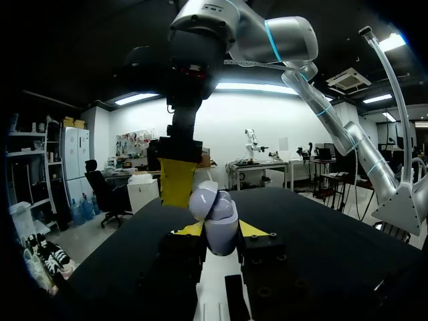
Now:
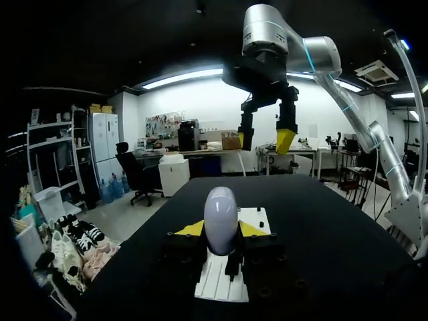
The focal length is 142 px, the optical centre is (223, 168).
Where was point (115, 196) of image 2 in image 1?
[86, 218]
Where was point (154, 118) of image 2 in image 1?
[124, 136]
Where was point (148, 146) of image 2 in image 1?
[118, 166]
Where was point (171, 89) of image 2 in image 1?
[142, 106]
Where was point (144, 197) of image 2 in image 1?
[114, 219]
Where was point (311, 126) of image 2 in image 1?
[282, 139]
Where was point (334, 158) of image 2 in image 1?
[306, 168]
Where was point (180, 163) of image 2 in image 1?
[149, 183]
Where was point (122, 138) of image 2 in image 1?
[93, 155]
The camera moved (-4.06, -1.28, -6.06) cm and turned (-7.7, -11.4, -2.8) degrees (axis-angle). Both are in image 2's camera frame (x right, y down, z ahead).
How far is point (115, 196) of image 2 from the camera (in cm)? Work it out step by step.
Same point in image 1: (86, 218)
Lens distortion: too large to triangulate
Depth by eye ≈ 222.8 cm
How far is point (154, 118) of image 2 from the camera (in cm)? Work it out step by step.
Same point in image 1: (124, 136)
Lens distortion: too large to triangulate
Depth by eye ≈ 324.3 cm
